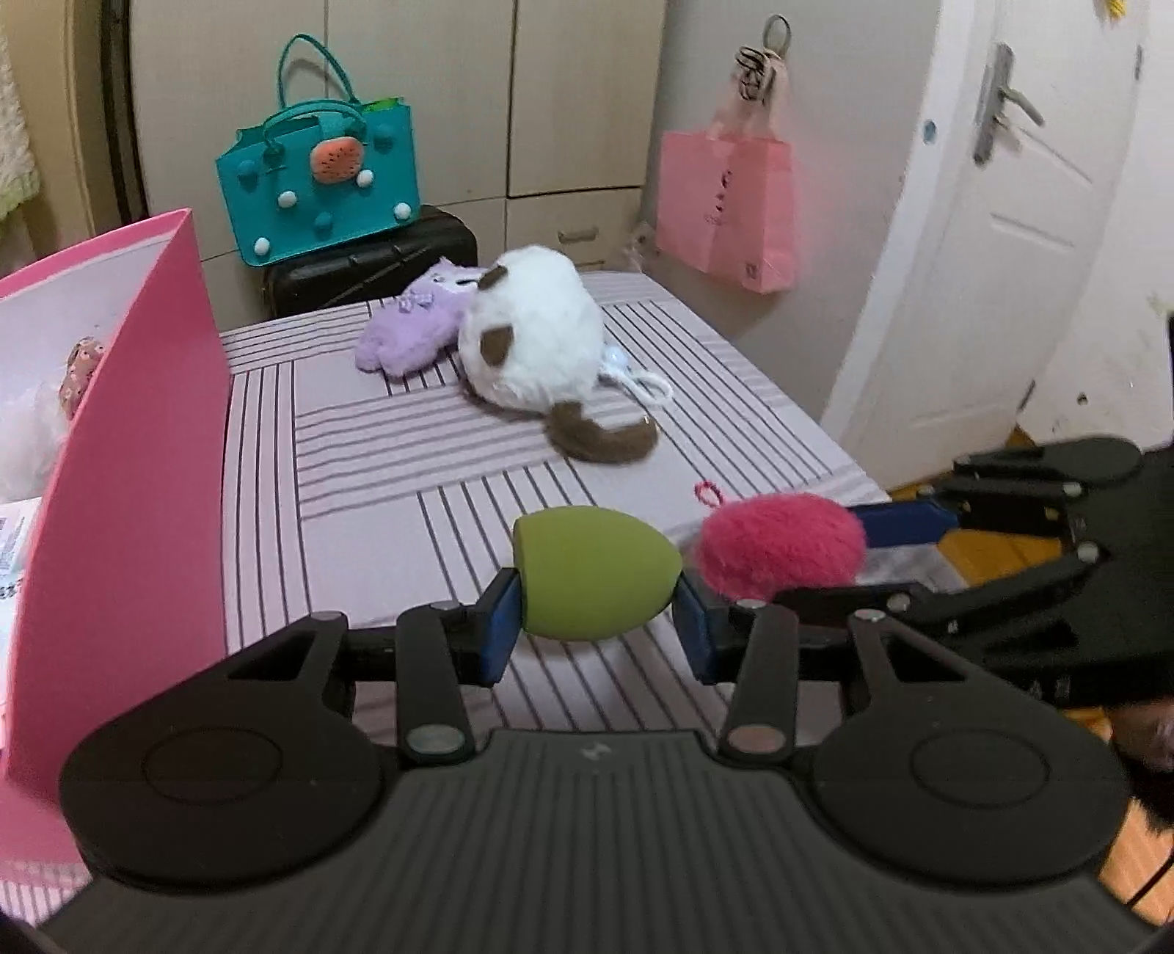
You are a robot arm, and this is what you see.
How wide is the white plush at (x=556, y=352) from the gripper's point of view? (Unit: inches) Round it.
About 3 inches
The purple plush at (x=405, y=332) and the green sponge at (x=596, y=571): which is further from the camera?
The purple plush
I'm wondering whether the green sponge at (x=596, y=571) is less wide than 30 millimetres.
No
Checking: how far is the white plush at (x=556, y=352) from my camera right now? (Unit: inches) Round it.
About 10 inches
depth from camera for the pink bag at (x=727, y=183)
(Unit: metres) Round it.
About 0.85 metres
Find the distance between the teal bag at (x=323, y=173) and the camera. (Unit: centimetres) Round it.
About 62 centimetres
